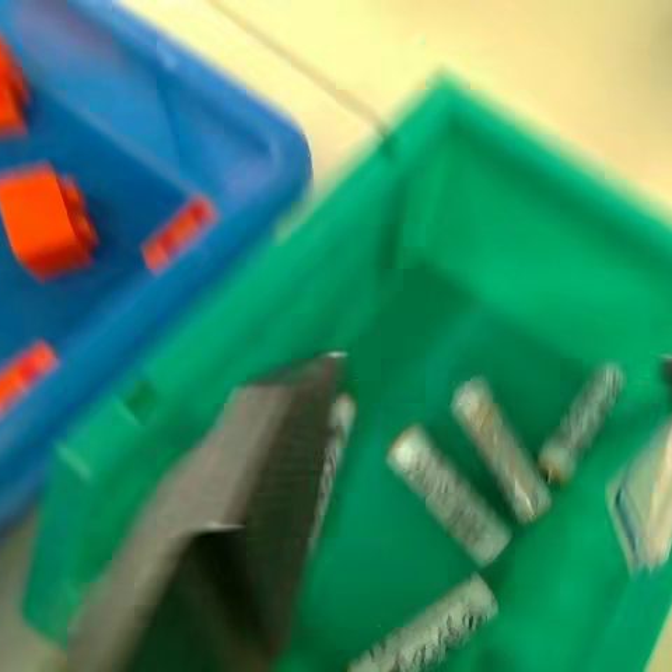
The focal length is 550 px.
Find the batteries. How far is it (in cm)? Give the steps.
Pixel: (447, 493)
Edges: (397, 437), (497, 554)
Apparent size = sqrt((497 - 397)^2 + (554 - 437)^2) = 154 px
True size ≈ 5.3 cm
Distance from the camera = focal length * true size / apparent size = 550 * 5.3 / 154 = 18.9 cm
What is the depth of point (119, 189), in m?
0.22
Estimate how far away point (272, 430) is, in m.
0.07
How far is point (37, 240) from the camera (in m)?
0.19
